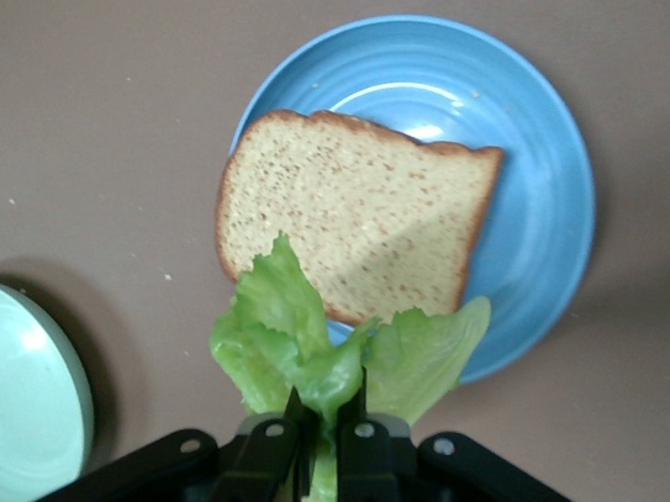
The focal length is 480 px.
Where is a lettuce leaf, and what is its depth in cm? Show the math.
Location: (270, 343)
Edge pixels: (251, 268), (413, 422)
Apparent size = √((413 − 251)² + (422 − 268)²) = 224 px
Actual size ≈ 6.8 cm
Depth = focal length × actual size ÷ apparent size = 480 × 6.8 ÷ 224 = 14.6 cm
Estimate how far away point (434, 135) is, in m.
0.26
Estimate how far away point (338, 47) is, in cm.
25.3
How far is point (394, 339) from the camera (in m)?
0.15
